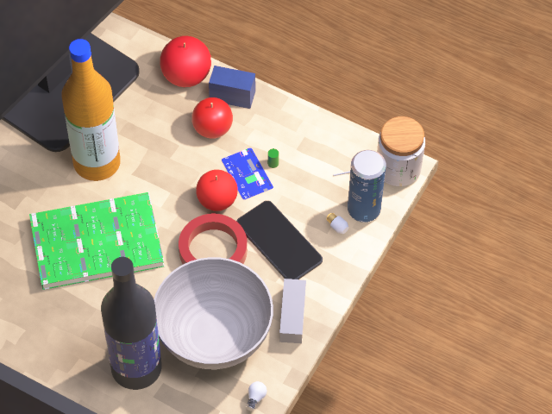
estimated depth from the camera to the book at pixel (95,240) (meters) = 2.6
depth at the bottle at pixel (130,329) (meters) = 2.4
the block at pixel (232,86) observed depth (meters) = 2.7
